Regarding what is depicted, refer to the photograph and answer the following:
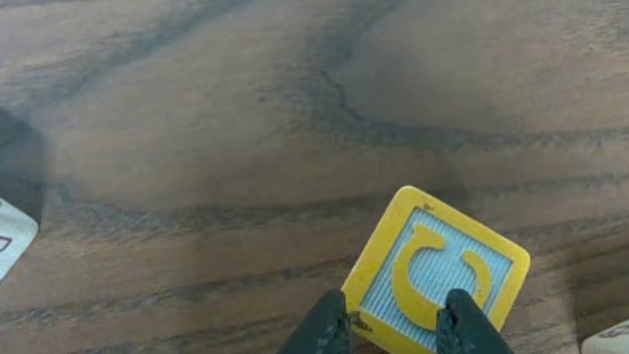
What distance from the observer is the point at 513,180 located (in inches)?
5.21

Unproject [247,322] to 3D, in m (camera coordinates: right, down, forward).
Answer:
(-0.015, 0.035, 0.130)

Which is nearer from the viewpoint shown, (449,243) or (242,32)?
(449,243)

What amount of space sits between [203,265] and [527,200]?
0.084 m

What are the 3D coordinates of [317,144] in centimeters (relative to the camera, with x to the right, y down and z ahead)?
(0.1, -0.9, 13.9)

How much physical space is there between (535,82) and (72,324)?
13.4 cm

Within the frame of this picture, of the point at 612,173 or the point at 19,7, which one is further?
the point at 19,7

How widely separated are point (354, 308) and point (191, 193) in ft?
0.193

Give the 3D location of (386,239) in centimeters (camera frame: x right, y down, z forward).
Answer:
(1.4, 1.2, 10.2)

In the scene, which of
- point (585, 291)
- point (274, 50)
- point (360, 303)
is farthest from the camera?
point (274, 50)

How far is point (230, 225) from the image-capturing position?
0.446 feet

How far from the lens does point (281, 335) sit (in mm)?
129

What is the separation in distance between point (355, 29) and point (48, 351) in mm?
111

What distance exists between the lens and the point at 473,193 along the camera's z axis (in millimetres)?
133

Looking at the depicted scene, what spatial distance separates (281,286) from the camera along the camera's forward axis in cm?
13.1

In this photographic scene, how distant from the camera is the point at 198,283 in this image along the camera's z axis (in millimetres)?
133

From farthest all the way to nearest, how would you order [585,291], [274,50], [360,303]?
[274,50], [585,291], [360,303]

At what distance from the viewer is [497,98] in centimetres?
13.8

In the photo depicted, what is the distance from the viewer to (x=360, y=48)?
0.477ft

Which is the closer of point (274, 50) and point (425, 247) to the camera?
point (425, 247)

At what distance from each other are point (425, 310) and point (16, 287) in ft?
0.327

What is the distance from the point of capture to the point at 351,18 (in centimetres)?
14.8

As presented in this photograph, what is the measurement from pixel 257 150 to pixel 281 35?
0.035m
